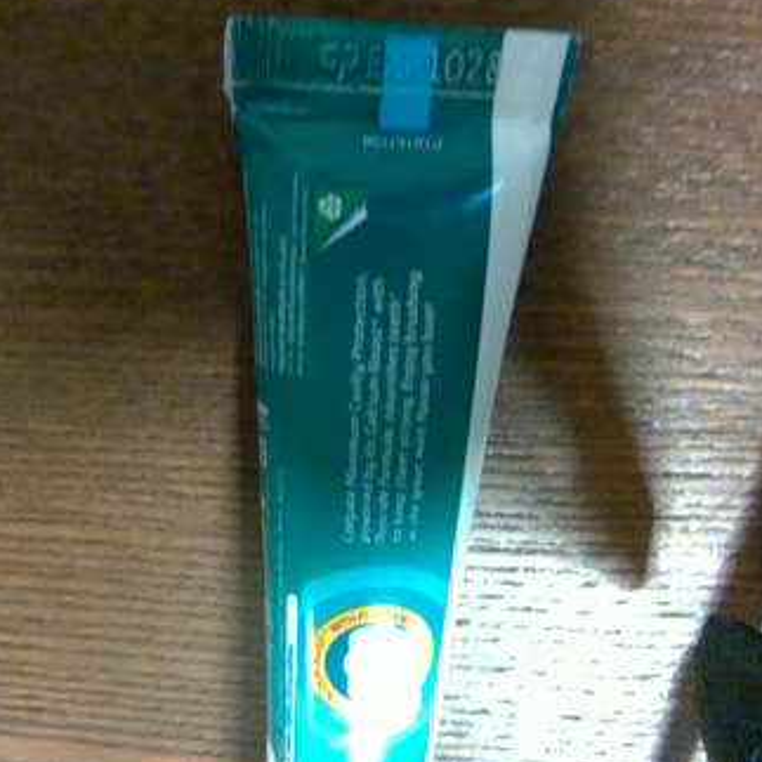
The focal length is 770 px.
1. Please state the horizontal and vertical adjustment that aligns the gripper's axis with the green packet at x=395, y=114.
It's 1.1 cm to the right and 6.4 cm up.
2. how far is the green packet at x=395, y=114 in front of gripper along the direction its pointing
Around 0.9 cm to go.
